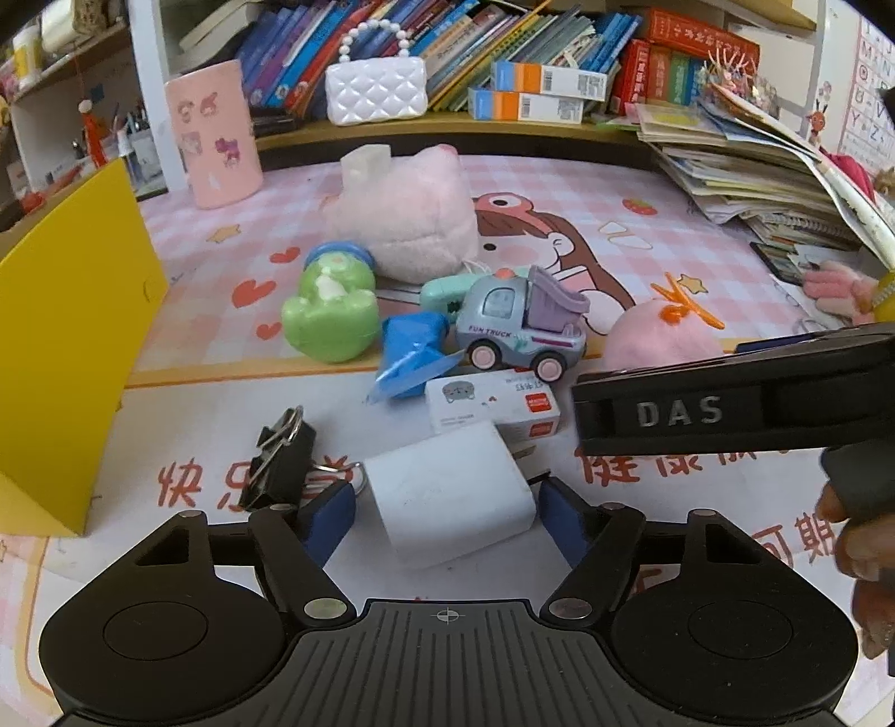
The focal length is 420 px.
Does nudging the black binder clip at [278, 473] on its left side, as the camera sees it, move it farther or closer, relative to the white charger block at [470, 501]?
Closer.
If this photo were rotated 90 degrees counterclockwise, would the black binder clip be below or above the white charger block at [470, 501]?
Below.
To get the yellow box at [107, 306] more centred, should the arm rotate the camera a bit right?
No.
